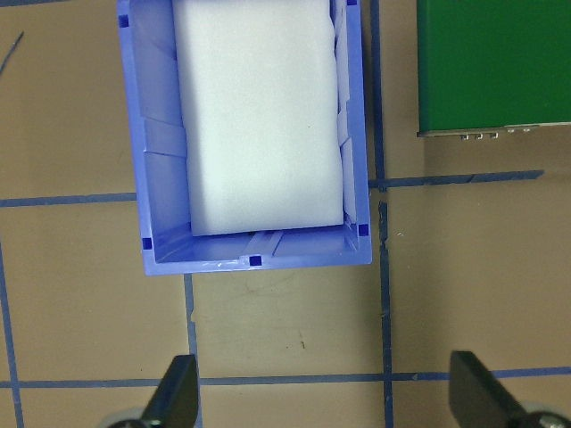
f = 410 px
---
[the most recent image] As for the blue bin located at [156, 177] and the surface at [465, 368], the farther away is the blue bin located at [156, 177].
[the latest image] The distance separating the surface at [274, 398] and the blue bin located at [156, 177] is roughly thirty-one centimetres.
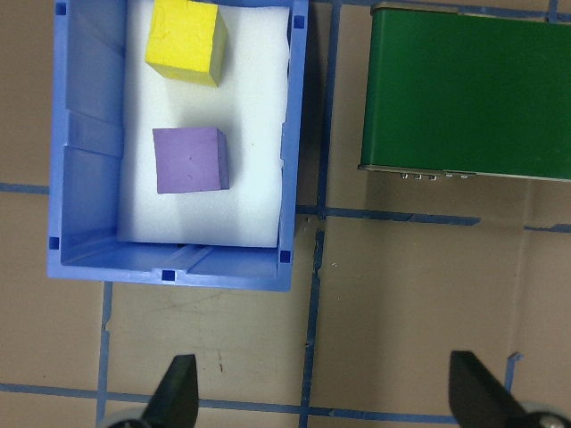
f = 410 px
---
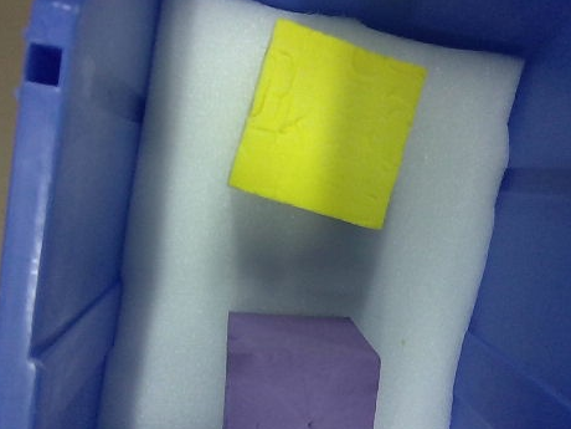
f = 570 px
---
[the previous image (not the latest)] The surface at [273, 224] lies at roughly forty-three centimetres from the camera.
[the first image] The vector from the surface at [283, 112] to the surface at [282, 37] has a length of eight centimetres.
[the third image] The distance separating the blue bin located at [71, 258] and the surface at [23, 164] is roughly four centimetres.
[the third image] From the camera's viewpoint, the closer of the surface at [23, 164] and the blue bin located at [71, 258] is the surface at [23, 164].
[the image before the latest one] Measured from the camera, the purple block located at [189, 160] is thirty-seven centimetres away.
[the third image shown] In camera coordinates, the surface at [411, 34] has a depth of twenty-seven centimetres.
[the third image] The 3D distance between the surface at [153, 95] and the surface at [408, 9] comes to twelve centimetres.
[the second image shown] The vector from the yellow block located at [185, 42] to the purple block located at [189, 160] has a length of ten centimetres.
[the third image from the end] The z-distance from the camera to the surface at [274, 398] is fifty-one centimetres.
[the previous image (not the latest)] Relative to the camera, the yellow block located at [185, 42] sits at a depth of thirty-seven centimetres.
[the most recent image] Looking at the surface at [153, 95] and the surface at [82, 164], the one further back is the surface at [153, 95].
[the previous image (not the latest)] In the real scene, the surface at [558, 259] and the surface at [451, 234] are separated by thirteen centimetres, point to point.
